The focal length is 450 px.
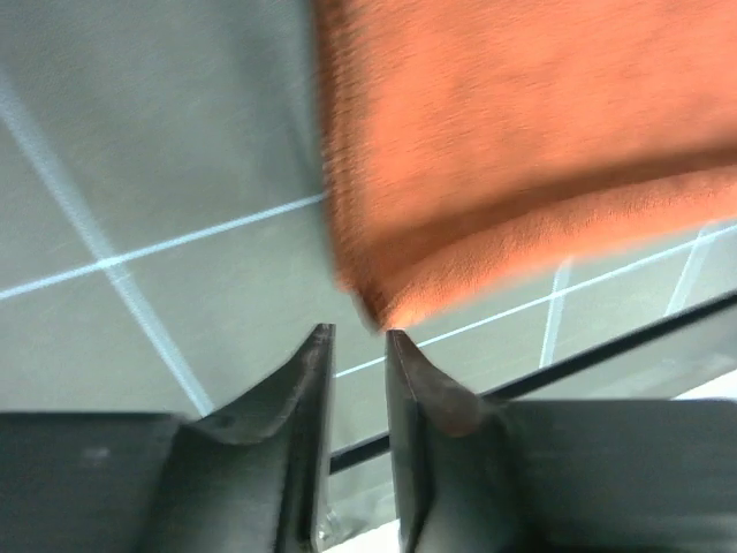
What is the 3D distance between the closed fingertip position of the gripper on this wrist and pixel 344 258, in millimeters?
47

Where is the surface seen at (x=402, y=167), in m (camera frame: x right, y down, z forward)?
(0.012, -0.042, 0.172)

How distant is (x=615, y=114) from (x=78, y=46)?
0.660 feet

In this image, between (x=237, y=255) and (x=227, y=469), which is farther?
(x=237, y=255)

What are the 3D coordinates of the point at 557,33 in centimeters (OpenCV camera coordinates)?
(7.0, -9.2, 16.7)

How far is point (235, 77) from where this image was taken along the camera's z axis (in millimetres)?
145

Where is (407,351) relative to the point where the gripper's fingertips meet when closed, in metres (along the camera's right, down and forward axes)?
(0.013, 0.000, -0.034)

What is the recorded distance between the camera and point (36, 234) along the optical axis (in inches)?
6.04

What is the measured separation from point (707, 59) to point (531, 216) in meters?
0.102

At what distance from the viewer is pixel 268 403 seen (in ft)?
0.273

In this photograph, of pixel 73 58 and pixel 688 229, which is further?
pixel 688 229

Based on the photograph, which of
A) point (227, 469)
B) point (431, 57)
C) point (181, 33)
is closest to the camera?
point (227, 469)

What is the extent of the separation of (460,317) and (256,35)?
0.173 metres

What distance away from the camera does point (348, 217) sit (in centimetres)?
17.5

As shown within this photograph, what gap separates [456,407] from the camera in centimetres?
7.9

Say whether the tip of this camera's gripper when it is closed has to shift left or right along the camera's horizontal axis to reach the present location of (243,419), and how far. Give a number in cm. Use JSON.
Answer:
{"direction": "left", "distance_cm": 1.7}

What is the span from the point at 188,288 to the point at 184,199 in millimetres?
40

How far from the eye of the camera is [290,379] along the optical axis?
97 mm

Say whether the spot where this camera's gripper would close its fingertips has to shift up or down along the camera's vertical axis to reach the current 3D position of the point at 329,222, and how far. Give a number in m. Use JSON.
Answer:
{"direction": "up", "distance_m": 0.042}

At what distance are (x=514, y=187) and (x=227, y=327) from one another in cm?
14.2

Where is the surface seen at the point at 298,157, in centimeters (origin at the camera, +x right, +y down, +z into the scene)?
(-2.6, -4.5, 16.8)

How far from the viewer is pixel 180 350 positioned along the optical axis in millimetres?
204

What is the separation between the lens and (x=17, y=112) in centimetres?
13.1

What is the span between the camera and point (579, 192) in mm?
204

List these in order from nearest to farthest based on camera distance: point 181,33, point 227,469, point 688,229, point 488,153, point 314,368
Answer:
point 227,469, point 314,368, point 181,33, point 488,153, point 688,229

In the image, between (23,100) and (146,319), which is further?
(146,319)

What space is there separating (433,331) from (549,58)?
0.473 feet
